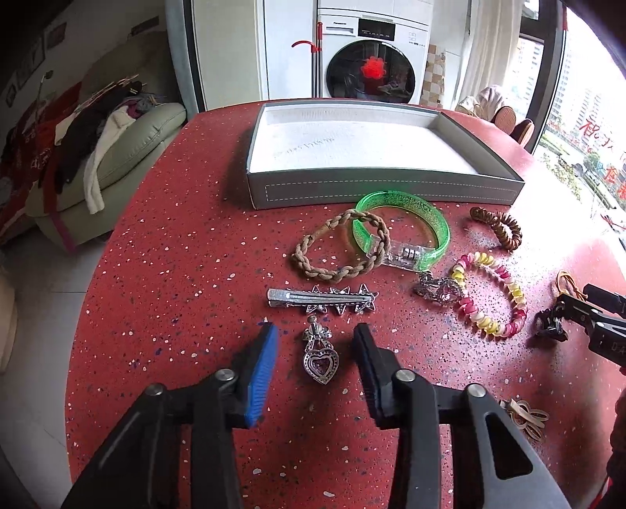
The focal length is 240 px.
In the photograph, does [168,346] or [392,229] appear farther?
[392,229]

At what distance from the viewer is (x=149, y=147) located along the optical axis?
62.1 centimetres

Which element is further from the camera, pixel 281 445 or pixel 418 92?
pixel 418 92

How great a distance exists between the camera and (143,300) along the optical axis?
0.141 m

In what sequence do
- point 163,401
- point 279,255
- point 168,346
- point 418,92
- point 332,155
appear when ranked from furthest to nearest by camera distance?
point 418,92, point 332,155, point 279,255, point 168,346, point 163,401

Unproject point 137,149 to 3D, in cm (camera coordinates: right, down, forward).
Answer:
(-62.7, -41.5, 59.8)

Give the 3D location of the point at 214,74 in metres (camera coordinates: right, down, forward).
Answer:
(-0.423, -0.804, 0.699)

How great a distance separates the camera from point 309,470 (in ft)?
0.281

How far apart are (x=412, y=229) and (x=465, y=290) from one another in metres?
0.065

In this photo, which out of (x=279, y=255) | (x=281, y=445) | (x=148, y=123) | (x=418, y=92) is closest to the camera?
(x=281, y=445)

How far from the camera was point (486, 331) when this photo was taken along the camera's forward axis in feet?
0.402

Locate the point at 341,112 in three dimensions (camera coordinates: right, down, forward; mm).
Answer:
(38, -229, 304)

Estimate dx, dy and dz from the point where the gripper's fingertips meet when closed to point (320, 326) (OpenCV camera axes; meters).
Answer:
(0.003, -0.003, -0.003)

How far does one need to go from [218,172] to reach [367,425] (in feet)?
0.861

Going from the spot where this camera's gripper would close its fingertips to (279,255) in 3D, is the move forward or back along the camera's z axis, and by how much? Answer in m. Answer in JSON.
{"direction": "forward", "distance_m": 0.033}

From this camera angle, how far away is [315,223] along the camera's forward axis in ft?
0.594

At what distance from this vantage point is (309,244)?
0.160 m

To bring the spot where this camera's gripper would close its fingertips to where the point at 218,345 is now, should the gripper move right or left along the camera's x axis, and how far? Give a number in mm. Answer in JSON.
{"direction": "left", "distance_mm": 55}

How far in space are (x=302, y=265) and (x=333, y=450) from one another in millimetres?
108

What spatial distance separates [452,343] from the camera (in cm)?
12.3

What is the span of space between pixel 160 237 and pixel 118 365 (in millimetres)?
114

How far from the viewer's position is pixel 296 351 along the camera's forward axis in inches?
4.87

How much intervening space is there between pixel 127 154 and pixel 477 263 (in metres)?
0.993

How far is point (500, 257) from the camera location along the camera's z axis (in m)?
0.164

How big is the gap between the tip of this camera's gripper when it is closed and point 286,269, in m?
0.046

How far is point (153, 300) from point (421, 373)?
178 mm

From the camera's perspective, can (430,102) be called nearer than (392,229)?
No
